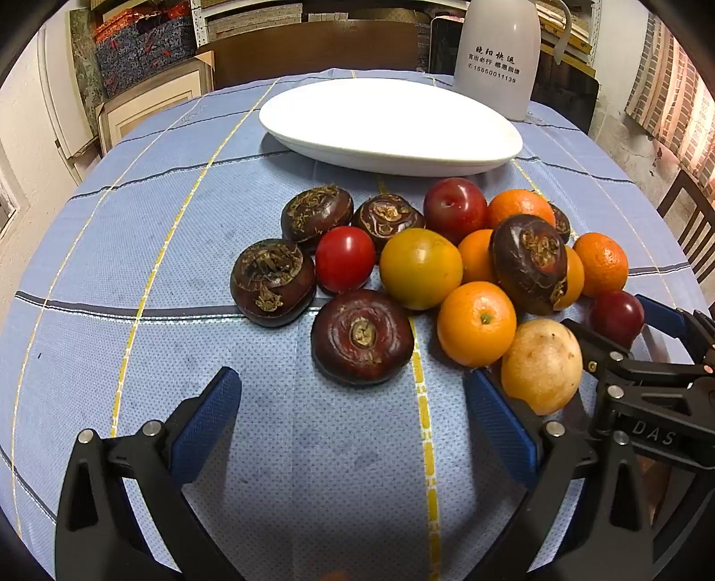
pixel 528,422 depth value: 7 centimeters
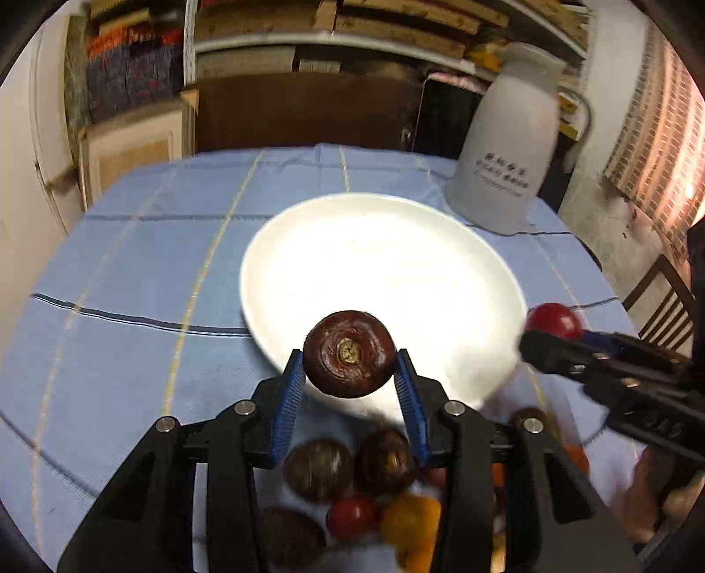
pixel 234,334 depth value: 20 centimeters
